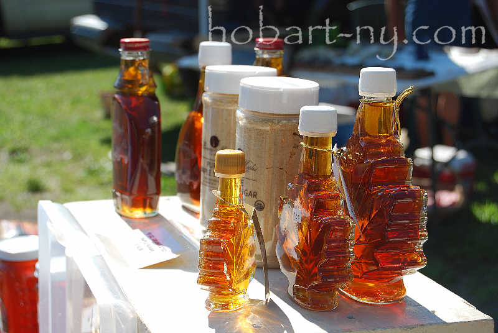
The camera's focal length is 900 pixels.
(1) How much length does the glass syrup bottle at (381, 196) have? Report lengths in inches.
Solution: roughly 6.9 inches
(2) length the jar of maple sugar at (271, 144) please
Report lengths in inches.
Solution: roughly 6.0 inches
(3) open gripper how much for the tall slender bottle with red cap at (136, 133)? Report lengths in inches.
Solution: roughly 1.7 inches
(4) Teleop here, how wide is the gold bottle cap at (230, 163) so I can set the jaws? Report lengths in inches.
Solution: roughly 0.9 inches
(5) How long is the tall slender bottle with red cap at (136, 133)? Report lengths in inches.
Solution: roughly 6.6 inches
(6) how long the white plastic lid at (277, 94) in real life
Report lengths in inches.
Solution: roughly 2.4 inches
